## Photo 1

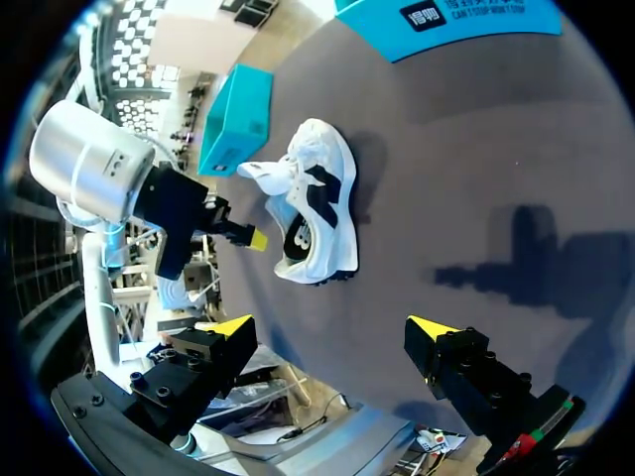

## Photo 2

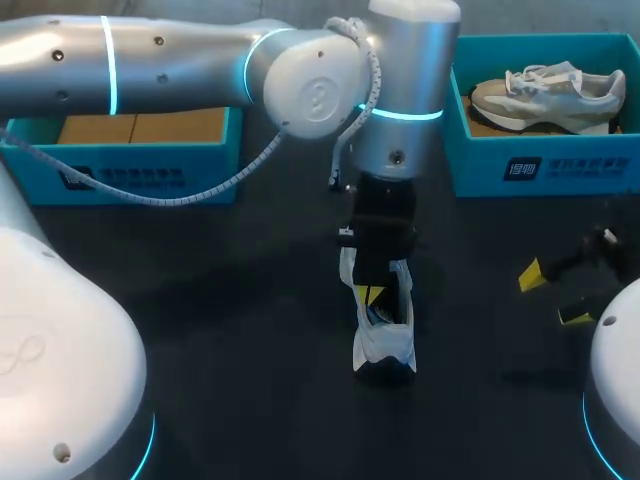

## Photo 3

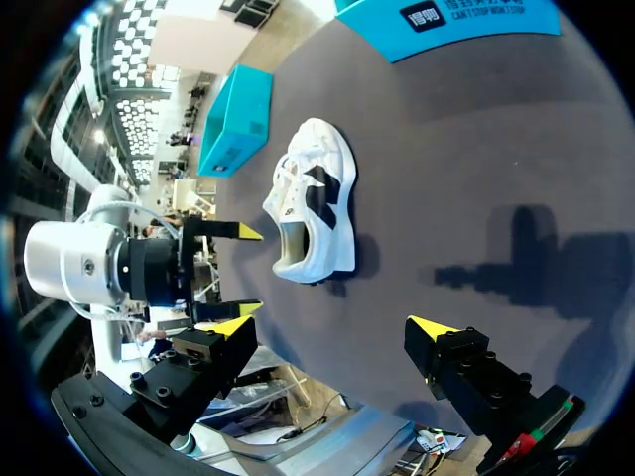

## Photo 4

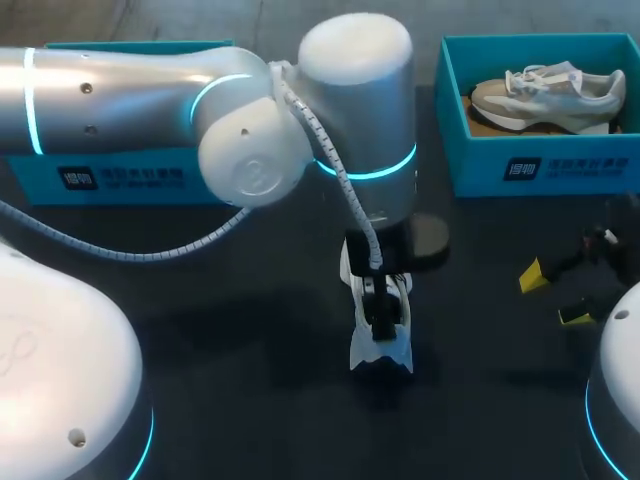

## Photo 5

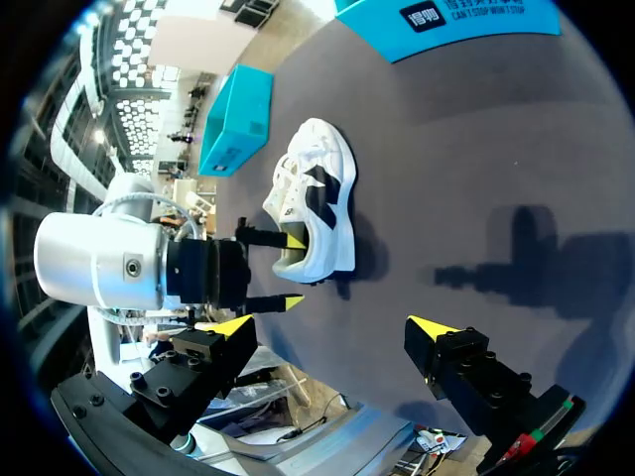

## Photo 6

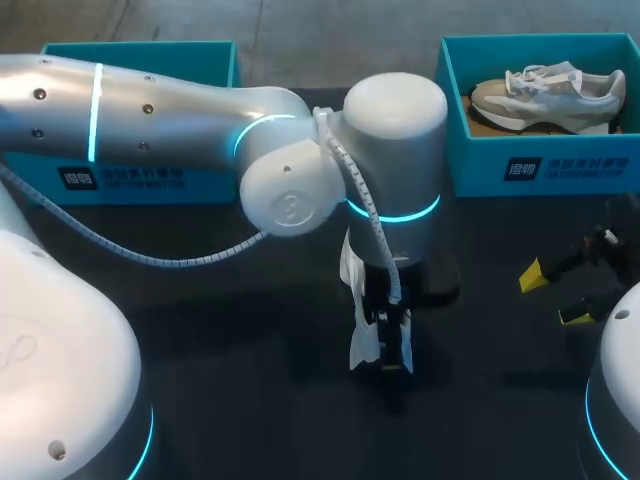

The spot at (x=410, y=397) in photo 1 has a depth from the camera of 26.5 cm.
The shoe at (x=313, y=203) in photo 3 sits 28.3 cm from the camera.
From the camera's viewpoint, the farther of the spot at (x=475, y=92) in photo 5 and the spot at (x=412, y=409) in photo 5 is the spot at (x=412, y=409) in photo 5.
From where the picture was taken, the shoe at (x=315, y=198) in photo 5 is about 28.7 cm away.
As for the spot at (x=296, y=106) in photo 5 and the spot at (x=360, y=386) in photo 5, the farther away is the spot at (x=296, y=106) in photo 5.
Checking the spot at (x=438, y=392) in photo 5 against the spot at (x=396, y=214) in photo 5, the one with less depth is the spot at (x=438, y=392) in photo 5.
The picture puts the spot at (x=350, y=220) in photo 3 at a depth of 34.4 cm.
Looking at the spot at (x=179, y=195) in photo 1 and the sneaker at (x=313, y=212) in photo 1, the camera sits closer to the spot at (x=179, y=195) in photo 1.
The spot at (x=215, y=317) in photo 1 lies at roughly 395.8 cm from the camera.
